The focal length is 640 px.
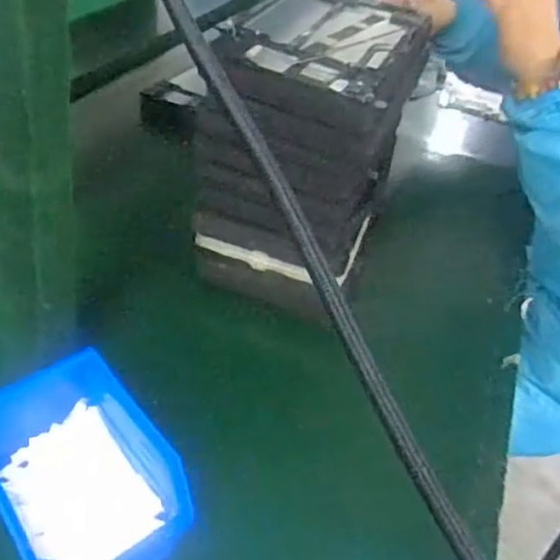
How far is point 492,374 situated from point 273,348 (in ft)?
0.689

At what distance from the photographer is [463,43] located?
98.9 cm

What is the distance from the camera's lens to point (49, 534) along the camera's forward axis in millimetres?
446

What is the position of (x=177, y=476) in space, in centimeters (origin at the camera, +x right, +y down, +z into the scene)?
(-6.9, 12.8, 43.5)

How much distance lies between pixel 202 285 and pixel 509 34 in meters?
0.364

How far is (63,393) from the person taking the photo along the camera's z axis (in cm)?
48.3

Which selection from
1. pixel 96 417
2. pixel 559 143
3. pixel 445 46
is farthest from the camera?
pixel 445 46

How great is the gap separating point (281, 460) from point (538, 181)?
14.53 inches

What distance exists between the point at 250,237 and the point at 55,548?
0.314m

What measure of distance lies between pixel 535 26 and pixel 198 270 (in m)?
0.376

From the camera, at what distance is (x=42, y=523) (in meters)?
0.450

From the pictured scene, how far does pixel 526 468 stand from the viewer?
1459mm

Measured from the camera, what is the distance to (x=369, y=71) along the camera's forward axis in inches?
21.16

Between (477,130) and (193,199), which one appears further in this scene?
(477,130)

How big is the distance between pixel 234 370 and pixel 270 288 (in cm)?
9.4

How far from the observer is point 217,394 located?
2.185 ft

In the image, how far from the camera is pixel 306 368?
2.139 ft

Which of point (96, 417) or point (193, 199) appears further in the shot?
point (193, 199)

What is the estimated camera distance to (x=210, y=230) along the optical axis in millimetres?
633

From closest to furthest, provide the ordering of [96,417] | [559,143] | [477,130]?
1. [96,417]
2. [559,143]
3. [477,130]

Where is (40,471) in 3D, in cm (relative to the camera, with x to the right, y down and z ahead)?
(-17.4, 13.7, 47.0)

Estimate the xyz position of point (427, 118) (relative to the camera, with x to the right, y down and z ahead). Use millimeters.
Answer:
(257, -283, 1110)

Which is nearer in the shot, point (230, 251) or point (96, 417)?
point (96, 417)
